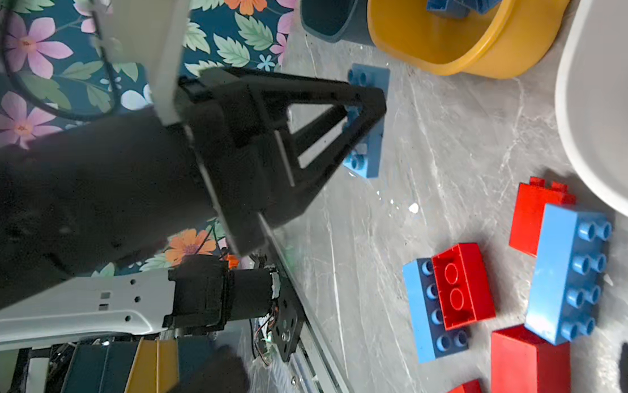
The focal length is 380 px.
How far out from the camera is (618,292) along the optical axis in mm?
170

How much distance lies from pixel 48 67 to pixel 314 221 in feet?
1.748

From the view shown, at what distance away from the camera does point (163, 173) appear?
7.43 inches

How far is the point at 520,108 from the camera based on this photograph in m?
0.230

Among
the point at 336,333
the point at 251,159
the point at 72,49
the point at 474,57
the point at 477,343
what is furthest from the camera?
the point at 72,49

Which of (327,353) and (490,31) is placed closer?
(490,31)

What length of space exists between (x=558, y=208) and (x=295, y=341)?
0.429m

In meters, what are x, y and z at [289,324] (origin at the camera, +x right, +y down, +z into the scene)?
(-0.023, 0.155, 0.554)

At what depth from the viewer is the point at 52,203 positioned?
0.611 feet

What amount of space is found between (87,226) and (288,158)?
0.082 meters

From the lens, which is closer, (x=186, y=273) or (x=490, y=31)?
(x=490, y=31)

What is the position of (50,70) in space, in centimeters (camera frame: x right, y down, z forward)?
(-41.7, -20.2, 75.4)

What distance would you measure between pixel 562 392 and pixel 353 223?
27.0 cm

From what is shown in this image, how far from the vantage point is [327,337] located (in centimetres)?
47.2

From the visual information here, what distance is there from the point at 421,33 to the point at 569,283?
226mm

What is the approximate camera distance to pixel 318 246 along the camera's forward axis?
0.517 metres

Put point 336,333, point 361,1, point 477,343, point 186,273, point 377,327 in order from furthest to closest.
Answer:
point 186,273 > point 336,333 > point 377,327 > point 361,1 > point 477,343

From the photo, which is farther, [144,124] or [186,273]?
[186,273]

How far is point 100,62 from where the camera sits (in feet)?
2.512

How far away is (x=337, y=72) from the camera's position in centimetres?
51.3

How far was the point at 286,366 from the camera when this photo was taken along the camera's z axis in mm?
573

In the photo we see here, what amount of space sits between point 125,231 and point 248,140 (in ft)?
0.205

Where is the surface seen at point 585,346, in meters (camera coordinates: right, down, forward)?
(0.147, 0.078, 0.186)
